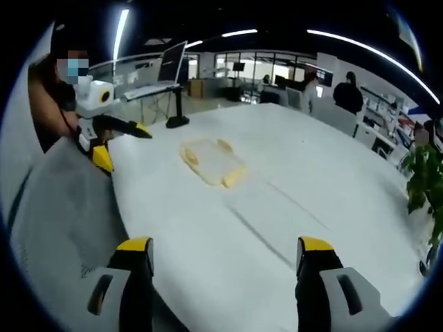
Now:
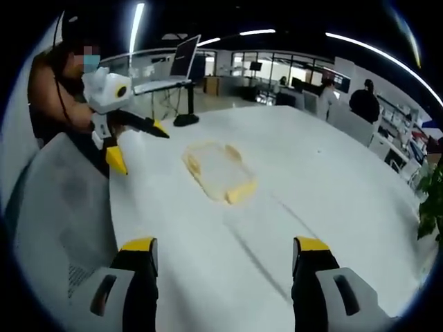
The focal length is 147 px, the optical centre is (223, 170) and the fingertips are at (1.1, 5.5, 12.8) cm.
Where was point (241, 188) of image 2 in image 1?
[235, 174]
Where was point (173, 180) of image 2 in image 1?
[173, 172]
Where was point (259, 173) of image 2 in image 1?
[251, 161]
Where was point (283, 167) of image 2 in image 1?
[271, 155]
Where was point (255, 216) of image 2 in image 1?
[250, 196]
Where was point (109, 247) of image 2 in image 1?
[119, 238]
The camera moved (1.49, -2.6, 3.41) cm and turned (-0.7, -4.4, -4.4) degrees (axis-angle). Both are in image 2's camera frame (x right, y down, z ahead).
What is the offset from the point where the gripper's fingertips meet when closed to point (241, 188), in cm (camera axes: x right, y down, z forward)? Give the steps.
In image 1: (235, 174)
Lens distortion: too large to triangulate
Depth by eye ≈ 27.8 cm
Right of the camera ≈ 3.4 cm
Down from the camera ≈ 3.6 cm
From the fingertips = (right, down, depth) − fingertips = (3.4, 3.6, 27.8) − (1.1, 5.5, 12.8) = (2.3, -1.9, 15.0) cm
Between the fingers? no
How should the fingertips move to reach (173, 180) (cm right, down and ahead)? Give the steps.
In image 1: (173, 172)
Lens distortion: small
Corrected for the turn = (173, 172) rotated by (0.7, 4.4, 4.4) degrees = (185, 167)
Parallax in y = 167 − 180 = -13 px
Pixels from centre = 167 − 170 = -3 px
Depth = (focal length × move down − pixels from centre × move ahead) / parallax = (147 × (-2.6) − (-3) × 3.41) / (-13) = (-382.2 − (-10.23)) / (-13) = -371.97 / (-13) = 28.6 cm
Right of the camera ≈ -10.3 cm
Down from the camera ≈ 2.1 cm
From the fingertips = (right, down, depth) − fingertips = (-10.3, 2.1, 28.6) − (1.1, 5.5, 12.8) = (-11.4, -3.4, 15.8) cm
Between the fingers? no
